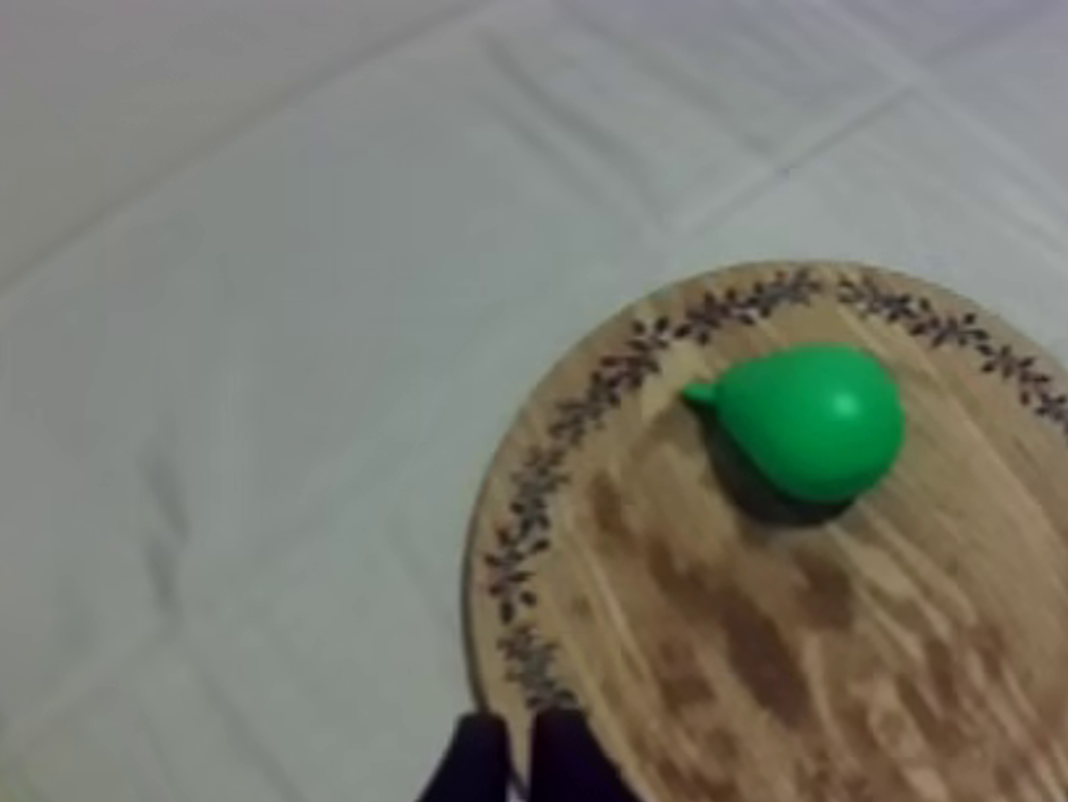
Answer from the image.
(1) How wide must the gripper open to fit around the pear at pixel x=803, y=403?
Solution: Approx. 7.1 cm.
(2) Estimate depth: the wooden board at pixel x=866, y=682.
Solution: Approx. 39.2 cm.
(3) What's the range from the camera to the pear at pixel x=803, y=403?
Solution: Approx. 40.4 cm.
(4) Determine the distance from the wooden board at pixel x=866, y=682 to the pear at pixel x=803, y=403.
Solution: Approx. 11.7 cm.
